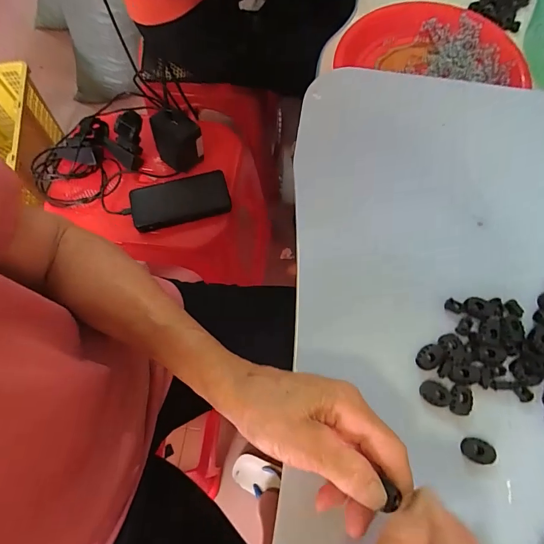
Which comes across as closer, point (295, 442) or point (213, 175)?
point (295, 442)

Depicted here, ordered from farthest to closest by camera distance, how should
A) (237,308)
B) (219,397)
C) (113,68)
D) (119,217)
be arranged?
(113,68), (119,217), (237,308), (219,397)

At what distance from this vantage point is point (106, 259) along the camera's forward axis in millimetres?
310

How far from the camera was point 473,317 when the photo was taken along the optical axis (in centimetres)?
30.2

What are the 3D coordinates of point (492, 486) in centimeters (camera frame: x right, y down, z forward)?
(15.8, 15.4, 26.6)

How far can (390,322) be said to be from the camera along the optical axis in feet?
1.028

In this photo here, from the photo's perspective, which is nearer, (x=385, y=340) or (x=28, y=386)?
(x=28, y=386)

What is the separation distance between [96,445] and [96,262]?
0.143 metres

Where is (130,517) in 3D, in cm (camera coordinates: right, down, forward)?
(-16.5, 28.7, 43.4)

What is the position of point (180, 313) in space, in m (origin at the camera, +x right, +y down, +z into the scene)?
(-0.072, 0.033, 0.292)

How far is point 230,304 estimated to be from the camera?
488 millimetres

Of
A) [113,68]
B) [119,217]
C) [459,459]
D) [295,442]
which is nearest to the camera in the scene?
[295,442]

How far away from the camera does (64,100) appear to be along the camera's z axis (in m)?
1.444

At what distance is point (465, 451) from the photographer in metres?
0.272

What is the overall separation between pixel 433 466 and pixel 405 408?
4.3 cm

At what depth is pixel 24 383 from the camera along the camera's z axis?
0.221 meters

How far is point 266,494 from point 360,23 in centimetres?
93.9

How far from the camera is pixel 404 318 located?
315 millimetres

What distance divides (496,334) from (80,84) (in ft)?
5.036

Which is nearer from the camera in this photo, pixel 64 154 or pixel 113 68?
pixel 64 154

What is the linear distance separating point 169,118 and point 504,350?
540 millimetres

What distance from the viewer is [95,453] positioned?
0.284 m

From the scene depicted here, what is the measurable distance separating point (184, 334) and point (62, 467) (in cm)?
12.1
